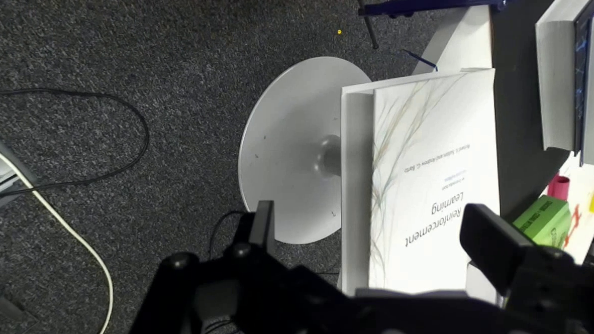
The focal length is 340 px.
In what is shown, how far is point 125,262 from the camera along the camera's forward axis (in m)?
0.943

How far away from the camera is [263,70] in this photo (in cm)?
105.4

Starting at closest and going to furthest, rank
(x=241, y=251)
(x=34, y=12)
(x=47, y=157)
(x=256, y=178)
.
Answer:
1. (x=241, y=251)
2. (x=34, y=12)
3. (x=47, y=157)
4. (x=256, y=178)

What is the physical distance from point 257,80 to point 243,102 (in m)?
0.081

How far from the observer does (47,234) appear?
0.819 meters

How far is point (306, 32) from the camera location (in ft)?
3.659

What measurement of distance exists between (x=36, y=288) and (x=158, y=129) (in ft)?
1.566

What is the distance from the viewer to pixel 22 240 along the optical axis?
79.2cm

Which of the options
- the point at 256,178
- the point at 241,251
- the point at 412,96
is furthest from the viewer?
the point at 256,178

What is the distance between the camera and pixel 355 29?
123.6cm

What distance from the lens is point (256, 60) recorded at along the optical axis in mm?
1033

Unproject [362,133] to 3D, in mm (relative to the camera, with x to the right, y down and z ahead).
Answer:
(52, -27, 277)

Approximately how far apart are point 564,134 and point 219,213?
34.69 inches

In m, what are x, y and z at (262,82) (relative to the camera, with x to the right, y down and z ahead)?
(-0.107, -0.262, 1.061)

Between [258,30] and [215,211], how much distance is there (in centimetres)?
56.1

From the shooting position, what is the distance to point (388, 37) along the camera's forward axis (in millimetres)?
1349

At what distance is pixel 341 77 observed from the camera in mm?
1226

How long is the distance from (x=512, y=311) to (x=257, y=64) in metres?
1.032

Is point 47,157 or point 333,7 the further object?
point 333,7

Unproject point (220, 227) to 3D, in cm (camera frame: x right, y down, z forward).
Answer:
(-24.5, 19.4, 109.7)

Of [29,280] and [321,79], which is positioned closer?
[29,280]

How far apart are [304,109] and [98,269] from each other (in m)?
0.764
